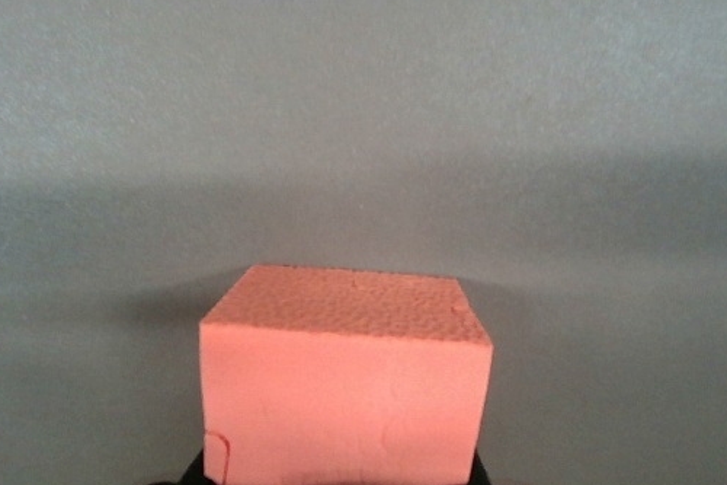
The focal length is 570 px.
Planning a pinch grasp on the block seen at (343,376): how wide is it? I'd estimate 59 millimeters.
Estimate the camera's range to the block seen at (343,376). The camera is 116 millimeters from the block seen at (343,376).
